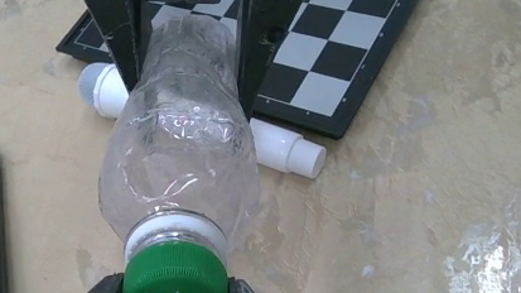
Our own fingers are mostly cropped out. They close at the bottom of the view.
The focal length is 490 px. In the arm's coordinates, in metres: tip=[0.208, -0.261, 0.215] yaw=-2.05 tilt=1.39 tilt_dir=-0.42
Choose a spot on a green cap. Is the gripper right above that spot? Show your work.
Green cap: at (175, 281)
Spot straight below the gripper: (175, 291)
Gap right in the picture ≈ 0.007 m
Gap up in the picture ≈ -0.004 m
Picture right, in the arm's axes = (cos(yaw), sin(yaw)) = (cos(-2.05), sin(-2.05)) = (-0.461, -0.887)
Picture up, in the arm's axes = (-sin(yaw), cos(yaw)) = (0.887, -0.461)
Move = gap right · picture right + gap up · picture up = 0.007 · (-0.461, -0.887) + (-0.004) · (0.887, -0.461) = (-0.007, -0.004) m
Target = tip + move = (0.208, -0.261) + (-0.007, -0.004) = (0.201, -0.265) m
Distance to move = √((-0.007)² + (-0.004)²) = 0.008 m
Lined up (within 0.02 m)? 0.008 < 0.02, so yes
